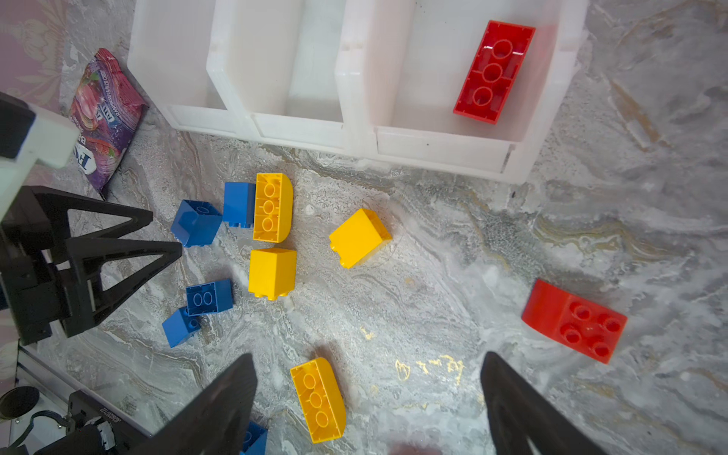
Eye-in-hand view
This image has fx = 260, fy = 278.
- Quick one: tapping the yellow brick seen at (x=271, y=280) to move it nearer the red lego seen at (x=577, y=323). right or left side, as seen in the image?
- left
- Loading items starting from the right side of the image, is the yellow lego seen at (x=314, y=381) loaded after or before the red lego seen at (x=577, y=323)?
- after
